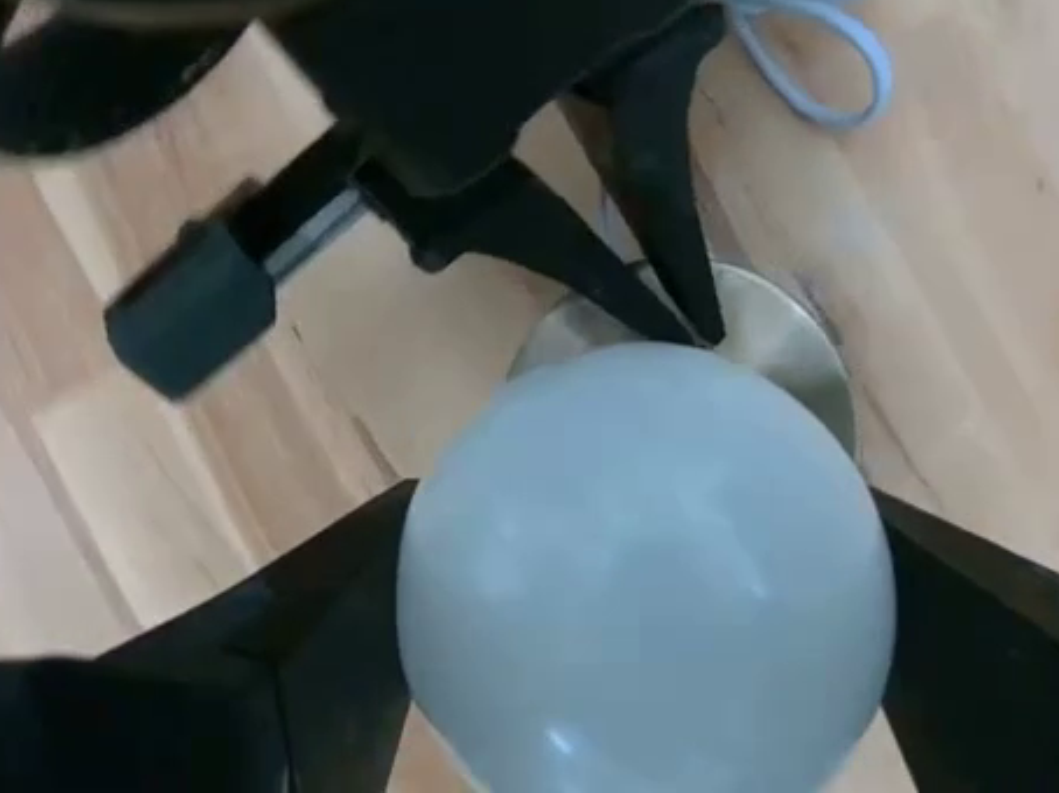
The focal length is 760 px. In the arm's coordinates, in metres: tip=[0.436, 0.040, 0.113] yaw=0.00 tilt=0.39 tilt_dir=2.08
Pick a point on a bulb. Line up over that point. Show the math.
Bulb: pixel (649, 602)
Going straight down, the gripper lands at: (645, 507)
Gap right in the picture ≈ 0.003 m
Gap up in the picture ≈ -0.004 m
Picture right, in the arm's axes = (cos(yaw), sin(yaw)) = (cos(0.00), sin(0.00)) = (1.000, 0.000)
Picture up, in the arm's axes = (-sin(yaw), cos(yaw)) = (0.000, 1.000)
Move = gap right × picture right + gap up × picture up = 0.003 × (1.000, 0.000) + (-0.004) × (0.000, 1.000) = (0.003, -0.004) m
New position = tip + move = (0.436, 0.040) + (0.003, -0.004) = (0.439, 0.036) m
Length of the move = √(0.003² + (-0.004)²) = 0.005 m
Lined up before the move (within 0.02 m)? 0.005 < 0.02, so yes
